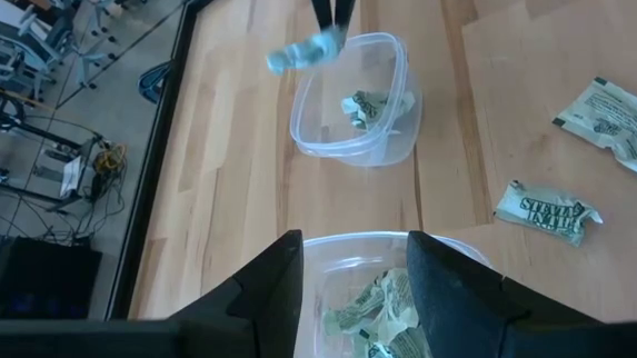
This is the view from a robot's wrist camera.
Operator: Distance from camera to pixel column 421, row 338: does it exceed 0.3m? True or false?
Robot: False
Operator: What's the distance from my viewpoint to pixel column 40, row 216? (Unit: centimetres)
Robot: 287.6cm
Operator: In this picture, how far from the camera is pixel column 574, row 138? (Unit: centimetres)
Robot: 19.7cm
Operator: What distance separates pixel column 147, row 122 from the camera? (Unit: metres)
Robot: 2.745m
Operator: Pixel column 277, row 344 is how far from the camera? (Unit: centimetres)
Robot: 7.2cm
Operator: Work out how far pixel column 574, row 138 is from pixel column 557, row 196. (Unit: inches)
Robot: 1.4in
